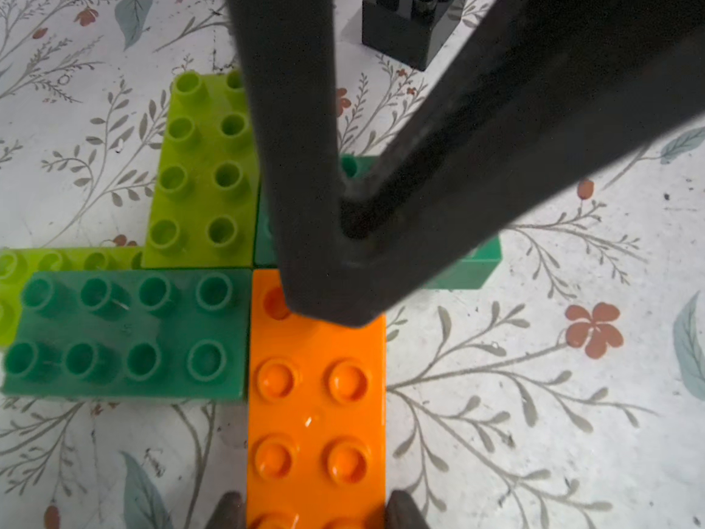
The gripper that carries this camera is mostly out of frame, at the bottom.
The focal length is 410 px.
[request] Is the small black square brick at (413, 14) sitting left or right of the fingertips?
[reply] Right.
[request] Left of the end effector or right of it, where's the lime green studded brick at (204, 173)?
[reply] Left.
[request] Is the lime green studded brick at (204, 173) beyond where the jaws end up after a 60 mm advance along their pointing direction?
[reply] No.
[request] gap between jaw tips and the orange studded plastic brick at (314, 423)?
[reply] Approximately 24 mm.
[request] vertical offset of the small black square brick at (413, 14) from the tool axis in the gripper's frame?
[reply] 102 mm up.
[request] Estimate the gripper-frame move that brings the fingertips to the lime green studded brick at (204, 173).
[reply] 32 mm left / 63 mm up / 48 mm forward.
